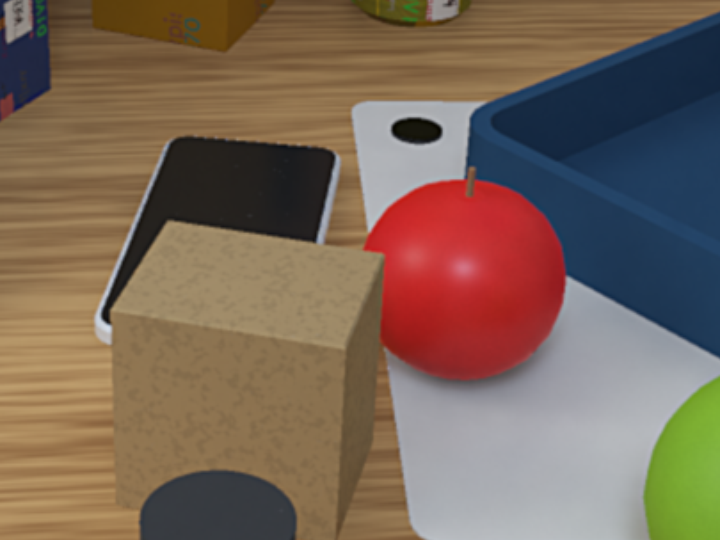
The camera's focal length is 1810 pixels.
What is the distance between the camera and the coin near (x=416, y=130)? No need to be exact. 31 inches
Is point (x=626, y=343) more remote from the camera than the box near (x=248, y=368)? yes
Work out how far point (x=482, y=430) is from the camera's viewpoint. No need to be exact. 24 inches
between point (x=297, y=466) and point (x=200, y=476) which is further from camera point (x=297, y=466)
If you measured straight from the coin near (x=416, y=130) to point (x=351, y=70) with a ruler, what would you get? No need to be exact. 3 inches
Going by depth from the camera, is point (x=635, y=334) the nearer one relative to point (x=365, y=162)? yes
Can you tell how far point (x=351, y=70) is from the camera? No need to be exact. 33 inches
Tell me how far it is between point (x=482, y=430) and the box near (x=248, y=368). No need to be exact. 4 inches
